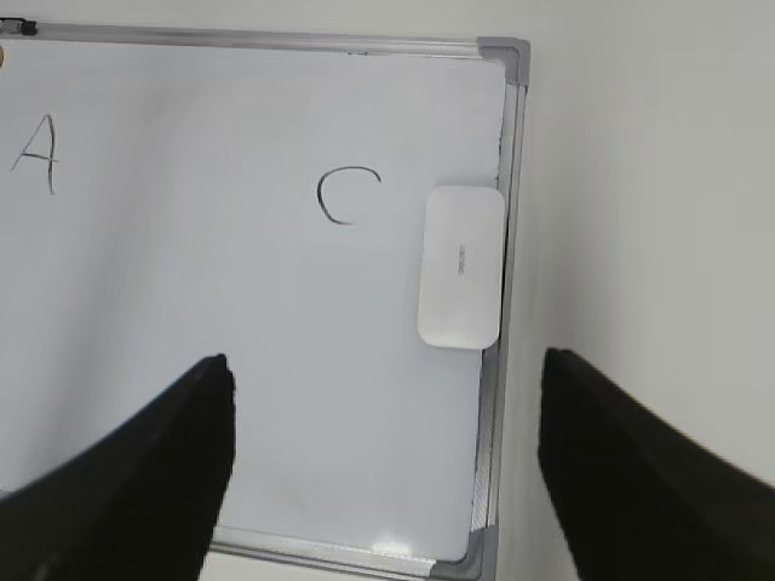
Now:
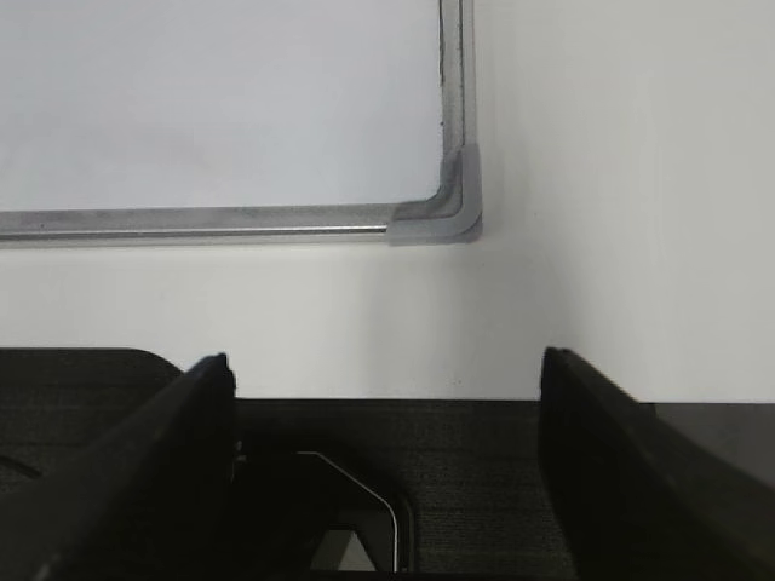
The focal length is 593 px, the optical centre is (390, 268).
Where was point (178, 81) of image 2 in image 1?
[292, 431]
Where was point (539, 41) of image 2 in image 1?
hidden
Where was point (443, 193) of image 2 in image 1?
[468, 560]
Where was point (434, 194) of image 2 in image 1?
[461, 557]
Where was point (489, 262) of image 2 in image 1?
out of view
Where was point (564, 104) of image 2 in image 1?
hidden
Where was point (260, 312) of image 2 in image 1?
out of view
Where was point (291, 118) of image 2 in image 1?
[366, 474]
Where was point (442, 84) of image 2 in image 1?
[477, 468]
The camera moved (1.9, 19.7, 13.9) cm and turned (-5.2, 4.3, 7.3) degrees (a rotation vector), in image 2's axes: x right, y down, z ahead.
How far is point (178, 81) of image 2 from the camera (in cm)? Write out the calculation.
Same point in image 1: (292, 431)
Lens distortion: small
Without the rotation = (292, 431) rotated by (5.2, -4.3, -7.3) degrees = (266, 390)
Disparity in y = 390 - 81 = 309 px
Pixels from centre = 390 - 268 = 122 px
Depth = (focal length * move down - pixels from centre * move ahead) / disparity = (593 * 19.7 - 122 * 13.9) / 309 = (11682.1 - 1695.8) / 309 = 9986.3 / 309 = 32.3 cm
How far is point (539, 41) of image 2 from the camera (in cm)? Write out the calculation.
Same point in image 1: hidden, so can't triangulate
Depth by eye ≈ 33.0 cm
